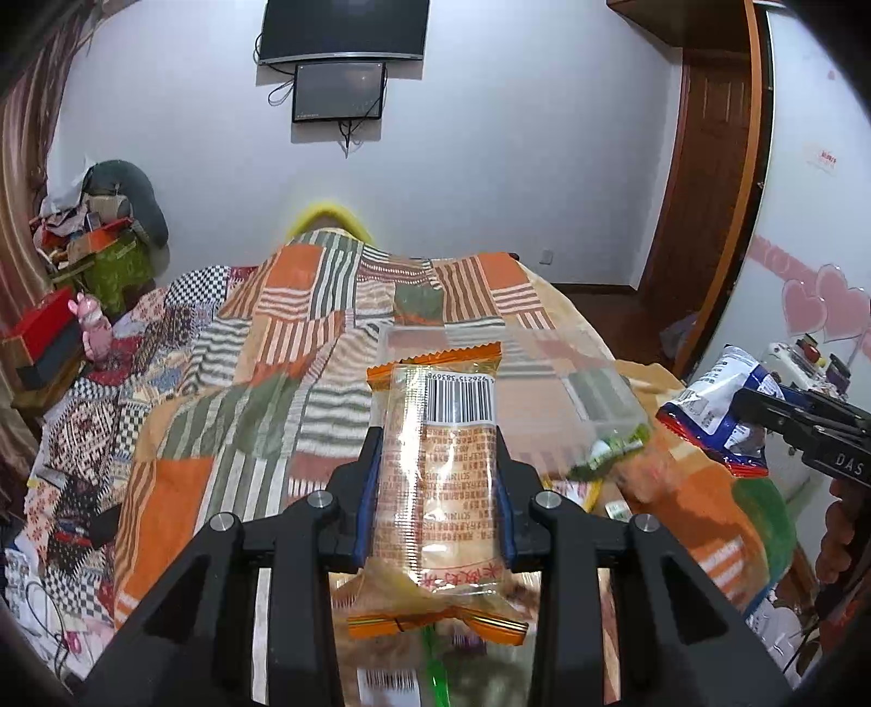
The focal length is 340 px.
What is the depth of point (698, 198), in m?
1.45
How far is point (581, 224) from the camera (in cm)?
183.7
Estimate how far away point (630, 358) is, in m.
1.58
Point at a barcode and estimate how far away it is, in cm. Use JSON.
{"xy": [458, 398], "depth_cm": 10.4}
